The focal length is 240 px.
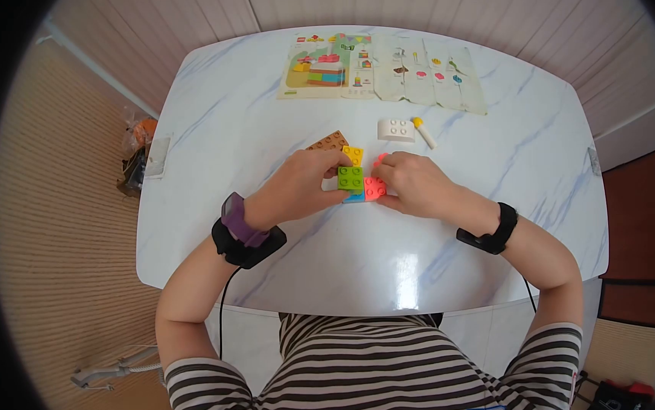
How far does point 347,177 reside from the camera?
0.294 meters

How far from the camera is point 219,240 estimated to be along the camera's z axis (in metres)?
0.228

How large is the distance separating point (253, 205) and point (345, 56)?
362mm

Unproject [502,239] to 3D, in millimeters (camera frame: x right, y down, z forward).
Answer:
(198, 38, 211)

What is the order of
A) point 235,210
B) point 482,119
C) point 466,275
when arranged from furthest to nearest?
point 482,119 → point 466,275 → point 235,210

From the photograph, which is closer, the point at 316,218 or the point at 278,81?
the point at 316,218

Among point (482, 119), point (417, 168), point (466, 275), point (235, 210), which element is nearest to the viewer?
point (235, 210)

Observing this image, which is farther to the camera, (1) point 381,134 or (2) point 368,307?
(1) point 381,134

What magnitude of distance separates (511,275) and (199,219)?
1.847 ft

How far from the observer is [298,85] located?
0.402 metres

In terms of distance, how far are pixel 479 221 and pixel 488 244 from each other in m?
0.034

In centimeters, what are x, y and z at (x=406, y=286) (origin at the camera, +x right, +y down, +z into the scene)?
(12.0, 12.4, 32.8)

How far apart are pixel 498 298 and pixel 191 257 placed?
0.474 meters

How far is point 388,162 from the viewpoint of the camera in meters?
0.287

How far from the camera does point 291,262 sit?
1.136 ft

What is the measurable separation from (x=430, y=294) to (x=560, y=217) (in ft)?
1.134

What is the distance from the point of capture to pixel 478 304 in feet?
1.028

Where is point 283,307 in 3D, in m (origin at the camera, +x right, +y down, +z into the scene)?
(-0.072, 0.161, 0.342)

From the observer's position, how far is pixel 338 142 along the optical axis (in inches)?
14.25

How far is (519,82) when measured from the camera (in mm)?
366

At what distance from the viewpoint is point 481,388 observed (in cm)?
14.7

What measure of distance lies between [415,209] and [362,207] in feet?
0.328

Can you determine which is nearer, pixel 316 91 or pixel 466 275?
pixel 466 275
